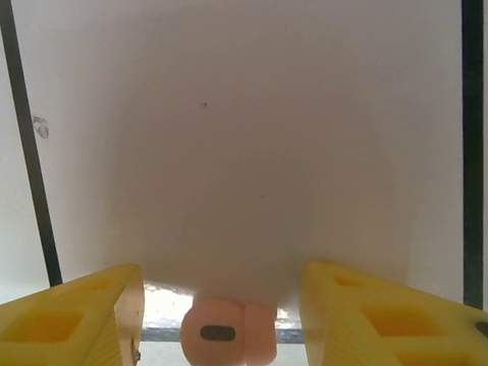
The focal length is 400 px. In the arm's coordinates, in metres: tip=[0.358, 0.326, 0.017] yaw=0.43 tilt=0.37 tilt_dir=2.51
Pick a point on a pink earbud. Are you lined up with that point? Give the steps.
Pink earbud: at (227, 335)
Spot straight below the gripper: (222, 276)
Gap right in the image ≈ 0.003 m
Gap up in the image ≈ -0.009 m
Image right, in the arm's axes = (cos(yaw), sin(yaw)) = (cos(0.43), sin(0.43)) = (0.909, 0.417)
Image up, in the arm's axes = (-sin(yaw), cos(yaw)) = (-0.417, 0.909)
Move = gap right × image right + gap up × image up = 0.003 × (0.909, 0.417) + (-0.009) × (-0.417, 0.909) = (0.006, -0.007) m
Target = tip + move = (0.358, 0.326) + (0.006, -0.007) = (0.364, 0.319) m
Length of the move = √(0.006² + (-0.007)²) = 0.009 m
Lined up (within 0.02 m)? 0.009 < 0.02, so yes
